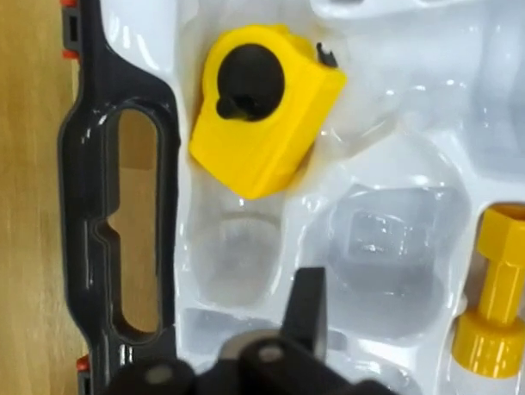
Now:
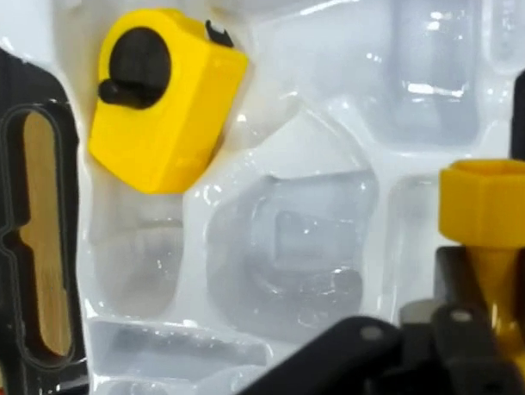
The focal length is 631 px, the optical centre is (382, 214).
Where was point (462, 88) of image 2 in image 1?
out of view
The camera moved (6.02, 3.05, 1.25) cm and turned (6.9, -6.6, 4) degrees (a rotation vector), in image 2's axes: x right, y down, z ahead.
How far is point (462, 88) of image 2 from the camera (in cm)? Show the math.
Same point in image 1: out of view, so can't triangulate
Depth by eye ≈ 22.6 cm
